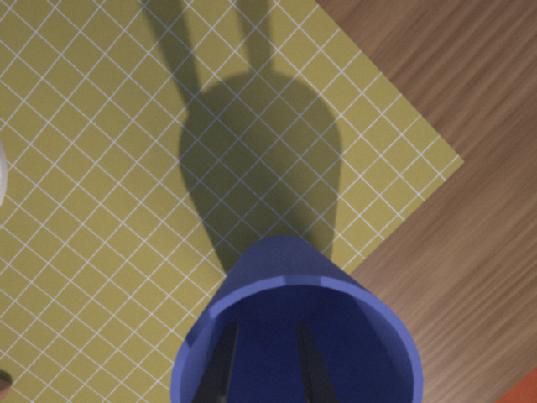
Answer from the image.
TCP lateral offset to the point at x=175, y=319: 5.4 centimetres to the left
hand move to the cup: 0.0 centimetres to the right / 3.1 centimetres down / 4.6 centimetres forward
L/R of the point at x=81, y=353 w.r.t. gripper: left
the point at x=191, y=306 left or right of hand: left
